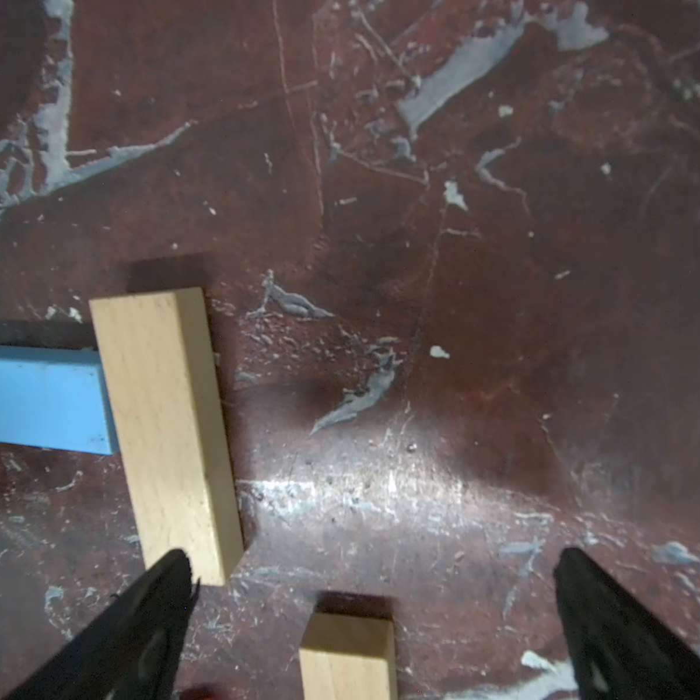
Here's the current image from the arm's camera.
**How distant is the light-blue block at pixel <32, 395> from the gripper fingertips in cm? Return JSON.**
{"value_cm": 12.0}

